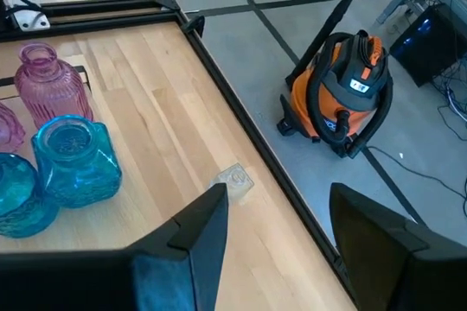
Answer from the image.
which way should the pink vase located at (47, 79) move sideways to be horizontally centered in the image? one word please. right
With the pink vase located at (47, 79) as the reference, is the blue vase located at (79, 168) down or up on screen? down
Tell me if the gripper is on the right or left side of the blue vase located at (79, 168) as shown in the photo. right
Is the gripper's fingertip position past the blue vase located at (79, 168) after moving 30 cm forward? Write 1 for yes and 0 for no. 1
